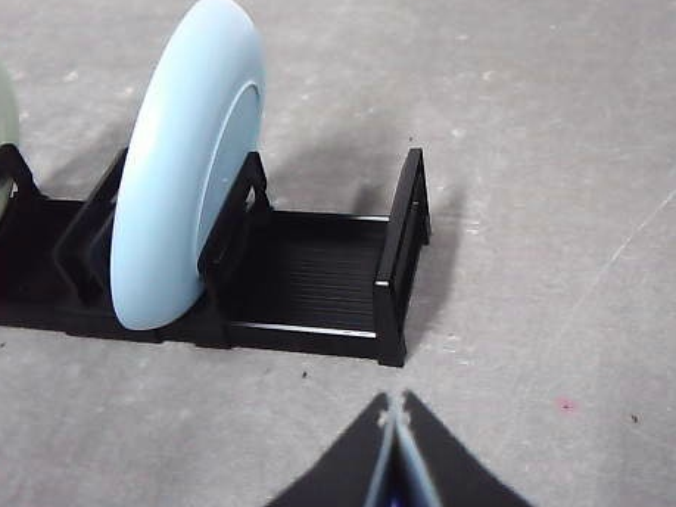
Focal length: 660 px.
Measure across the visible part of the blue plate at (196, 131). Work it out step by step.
Physical size ≈ 18.2 cm
Edges: (125, 326), (241, 9)
Size in the image = √((241 − 125)² + (326 − 9)²) = 338 px
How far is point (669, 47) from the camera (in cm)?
60.4
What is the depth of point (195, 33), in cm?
31.7
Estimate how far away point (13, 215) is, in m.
0.508
